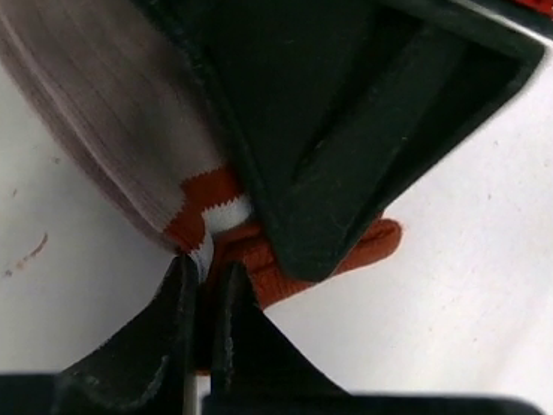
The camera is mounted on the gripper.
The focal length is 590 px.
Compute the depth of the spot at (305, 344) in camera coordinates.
7.0 inches
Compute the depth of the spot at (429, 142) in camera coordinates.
4.9 inches
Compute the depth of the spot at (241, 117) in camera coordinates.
4.5 inches
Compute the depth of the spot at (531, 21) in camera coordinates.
4.0 inches
